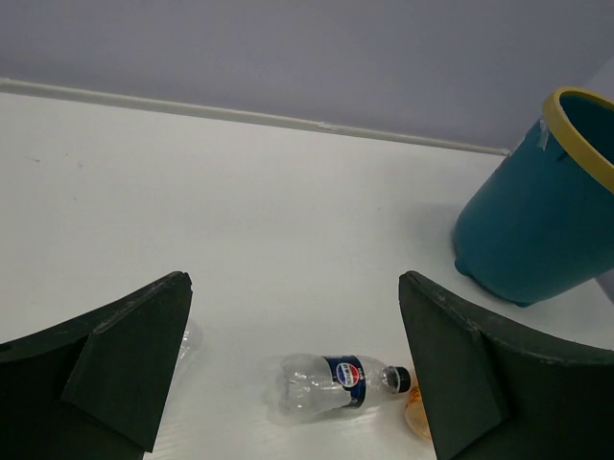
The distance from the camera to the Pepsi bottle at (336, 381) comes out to 389 mm.
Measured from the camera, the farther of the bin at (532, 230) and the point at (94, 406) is the bin at (532, 230).
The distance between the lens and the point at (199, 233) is 505 mm.
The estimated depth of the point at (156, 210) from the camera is 505 mm.
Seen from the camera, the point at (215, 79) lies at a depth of 646 mm.
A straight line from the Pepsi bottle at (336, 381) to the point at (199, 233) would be 262 mm long.
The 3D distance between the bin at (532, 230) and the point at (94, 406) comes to 549 mm.
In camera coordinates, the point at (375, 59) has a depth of 677 mm.
